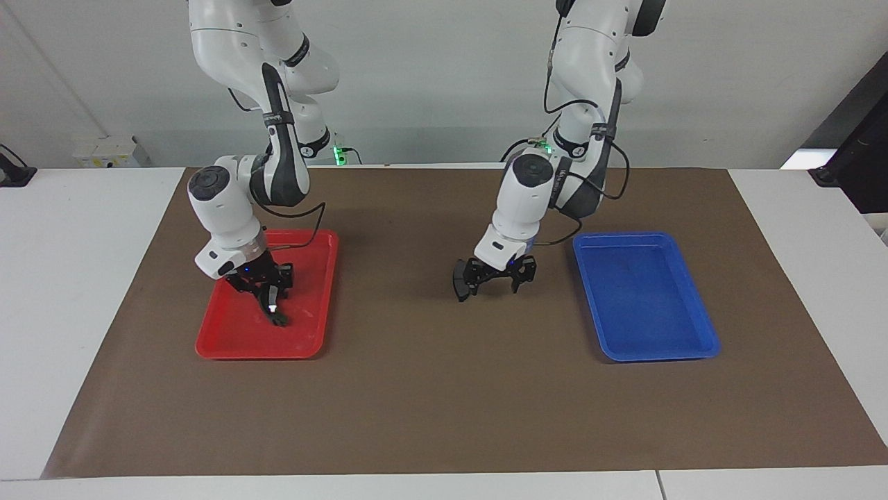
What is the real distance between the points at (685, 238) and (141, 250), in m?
1.377
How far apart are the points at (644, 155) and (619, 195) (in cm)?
108.1
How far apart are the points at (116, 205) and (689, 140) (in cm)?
226.7
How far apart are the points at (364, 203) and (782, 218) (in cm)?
114.3
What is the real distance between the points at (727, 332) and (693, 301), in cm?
9.5
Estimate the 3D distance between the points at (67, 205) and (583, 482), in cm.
141.3
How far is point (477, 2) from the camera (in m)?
1.476
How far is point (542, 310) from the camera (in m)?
0.982
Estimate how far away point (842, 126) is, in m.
2.171
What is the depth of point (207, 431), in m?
0.819
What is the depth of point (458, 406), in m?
0.854
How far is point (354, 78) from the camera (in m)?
1.691
